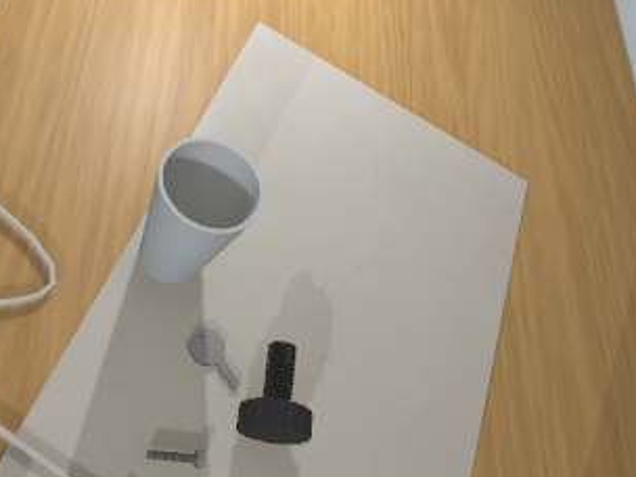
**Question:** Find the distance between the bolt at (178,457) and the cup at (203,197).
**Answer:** 17.2 cm

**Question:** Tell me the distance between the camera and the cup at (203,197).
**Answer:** The cup at (203,197) sits about 43.2 cm away.

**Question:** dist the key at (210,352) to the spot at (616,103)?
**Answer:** 59.5 cm

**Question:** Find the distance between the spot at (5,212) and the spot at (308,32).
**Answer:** Just about 35.0 cm.

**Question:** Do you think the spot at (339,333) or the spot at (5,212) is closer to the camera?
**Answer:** I'd say the spot at (5,212).

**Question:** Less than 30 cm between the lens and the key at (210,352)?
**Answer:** nope

